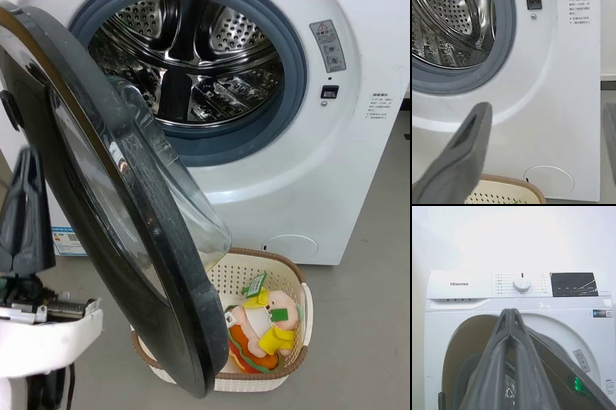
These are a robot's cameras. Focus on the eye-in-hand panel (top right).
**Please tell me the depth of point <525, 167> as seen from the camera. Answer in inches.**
The depth is 23.8 in.

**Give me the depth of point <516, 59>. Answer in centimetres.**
Depth: 47.9 cm.

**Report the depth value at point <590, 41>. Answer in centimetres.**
Depth: 40.5 cm.

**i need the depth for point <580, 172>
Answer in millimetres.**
Depth: 577 mm.

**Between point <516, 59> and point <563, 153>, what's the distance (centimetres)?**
21.4 cm or so.

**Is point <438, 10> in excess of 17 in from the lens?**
yes

